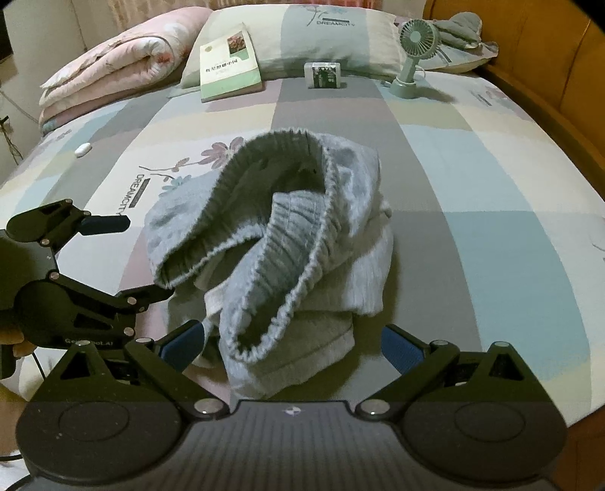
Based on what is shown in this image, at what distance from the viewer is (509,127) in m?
0.454

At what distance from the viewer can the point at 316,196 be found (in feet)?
0.656

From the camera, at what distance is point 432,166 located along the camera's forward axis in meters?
0.377

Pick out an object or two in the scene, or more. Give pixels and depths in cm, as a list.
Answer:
- mint desk fan [410, 57]: 46.6 cm
- small box [323, 76]: 55.2 cm
- pillow [333, 42]: 56.8 cm
- green book [231, 64]: 60.6 cm
- rolled pink quilt [114, 76]: 72.4 cm

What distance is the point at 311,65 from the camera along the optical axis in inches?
21.21

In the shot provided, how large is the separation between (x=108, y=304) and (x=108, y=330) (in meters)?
0.020

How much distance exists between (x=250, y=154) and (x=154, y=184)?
0.320 meters

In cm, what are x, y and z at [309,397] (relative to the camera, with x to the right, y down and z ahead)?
(1.2, 11.6, 21.9)

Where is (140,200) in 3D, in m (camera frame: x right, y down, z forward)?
(-0.253, -0.100, 0.401)

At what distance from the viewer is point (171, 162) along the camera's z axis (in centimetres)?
45.6

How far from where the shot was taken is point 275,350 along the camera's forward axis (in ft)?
0.611

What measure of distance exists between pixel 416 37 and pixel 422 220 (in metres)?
0.464

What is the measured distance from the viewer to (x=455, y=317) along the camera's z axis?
0.243m

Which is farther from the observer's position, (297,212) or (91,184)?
(91,184)

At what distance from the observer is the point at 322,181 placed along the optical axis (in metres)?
0.214

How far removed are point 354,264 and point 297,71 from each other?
0.679 metres

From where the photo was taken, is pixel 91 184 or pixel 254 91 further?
pixel 254 91

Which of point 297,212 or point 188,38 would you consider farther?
point 188,38
